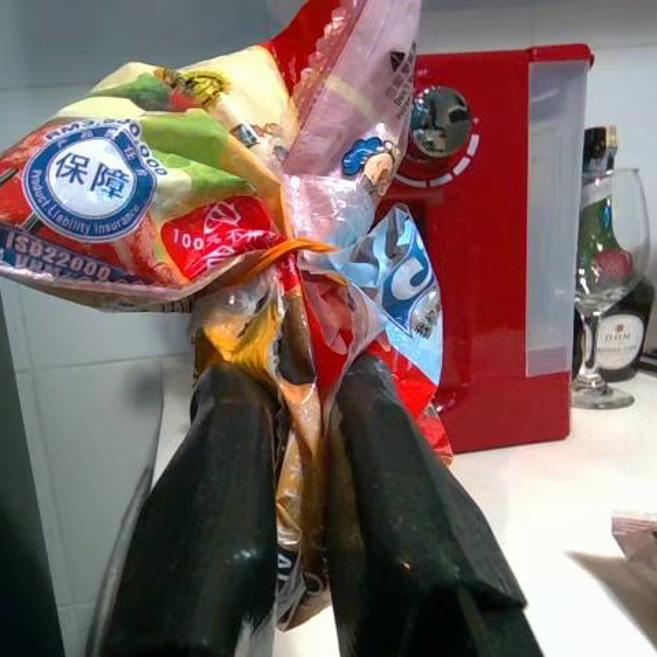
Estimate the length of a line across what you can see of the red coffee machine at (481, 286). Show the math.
Actual span: about 26.6 cm
Edge pixels: (471, 449), (496, 53)
Span in the image = sqrt((496 - 471)^2 + (449 - 53)^2) = 397 px
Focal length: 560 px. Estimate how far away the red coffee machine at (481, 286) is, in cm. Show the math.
Distance = focal length * actual span / span in the image = 560 * 26.6 / 397 = 37.5 cm
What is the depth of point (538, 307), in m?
0.391
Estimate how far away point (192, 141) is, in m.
0.095
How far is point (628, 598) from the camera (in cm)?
23.6
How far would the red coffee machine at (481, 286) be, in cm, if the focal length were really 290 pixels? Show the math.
Distance = focal length * actual span / span in the image = 290 * 26.6 / 397 = 19.4 cm
